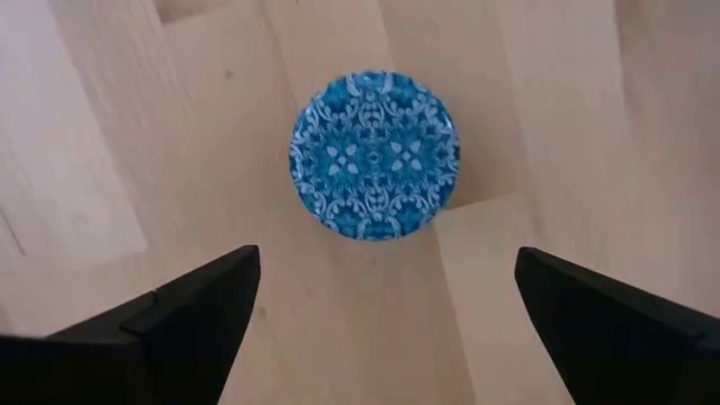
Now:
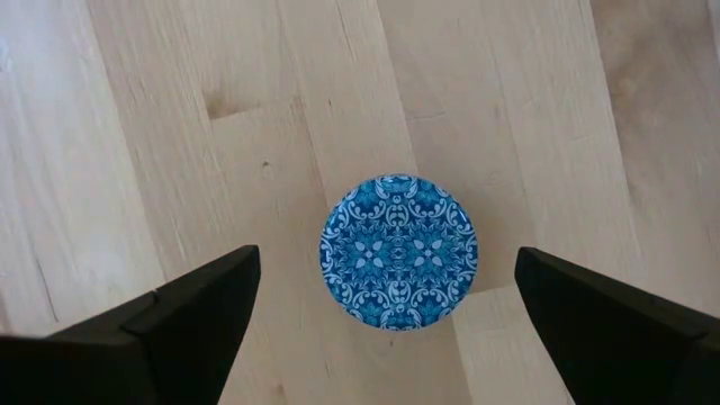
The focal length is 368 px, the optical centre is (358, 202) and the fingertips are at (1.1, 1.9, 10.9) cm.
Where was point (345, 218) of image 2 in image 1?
[315, 120]
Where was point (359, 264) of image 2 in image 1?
[332, 171]
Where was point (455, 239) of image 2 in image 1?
[435, 138]
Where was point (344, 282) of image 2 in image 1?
[317, 191]
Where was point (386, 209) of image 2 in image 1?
[359, 108]
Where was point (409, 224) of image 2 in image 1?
[385, 124]
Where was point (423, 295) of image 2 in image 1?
[402, 201]
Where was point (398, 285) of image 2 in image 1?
[375, 192]
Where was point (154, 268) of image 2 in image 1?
[119, 193]
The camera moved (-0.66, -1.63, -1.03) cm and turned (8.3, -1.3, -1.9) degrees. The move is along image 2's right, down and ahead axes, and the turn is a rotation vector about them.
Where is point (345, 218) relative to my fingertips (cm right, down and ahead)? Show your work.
Same point in image 1: (315, 120)
Lens distortion: small
With the camera's turn undone = (315, 120) rotated by (-8.3, 1.3, 1.9) degrees = (326, 173)
Disparity in y = 173 - 218 = -45 px
Pixels from centre = 173 - 202 = -29 px
Depth = (focal length * move down - pixels from centre * move ahead) / disparity = (368 * (-1.63) - (-29) * (-1.03)) / (-45) = (-599.84 - 29.87) / (-45) = -629.71 / (-45) = 14.0 cm
Right of the camera = (x - centre x) * depth / focal length = (345 - 358) * 14.0 / 368 = -0.5 cm
Down from the camera = (y - centre y) * depth / focal length = (218 - 202) * 14.0 / 368 = 0.6 cm
Offset = (right, down, depth) - fingertips = (-0.5, 0.6, 14.0) - (1.1, 1.9, 10.9) = (-1.6, -1.3, 3.1) cm
Is that point where the fingertips would close? no
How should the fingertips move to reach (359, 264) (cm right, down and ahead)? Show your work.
Same point in image 1: (332, 171)
Lens distortion: small
With the camera's turn undone = (332, 171) rotated by (-8.3, 1.3, 1.9) degrees = (341, 224)
Disparity in y = 224 - 264 = -40 px
Pixels from centre = 224 - 202 = 22 px
Depth = (focal length * move down - pixels from centre * move ahead) / disparity = (368 * (-1.63) - 22 * (-1.03)) / (-40) = (-599.84 - (-22.66)) / (-40) = -577.18 / (-40) = 14.4 cm
Right of the camera = (x - centre x) * depth / focal length = (359 - 358) * 14.4 / 368 = 0.0 cm
Down from the camera = (y - centre y) * depth / focal length = (264 - 202) * 14.4 / 368 = 2.4 cm
Offset = (right, down, depth) - fingertips = (0.0, 2.4, 14.4) - (1.1, 1.9, 10.9) = (-1.1, 0.5, 3.5) cm
Is that point where the fingertips would close? no
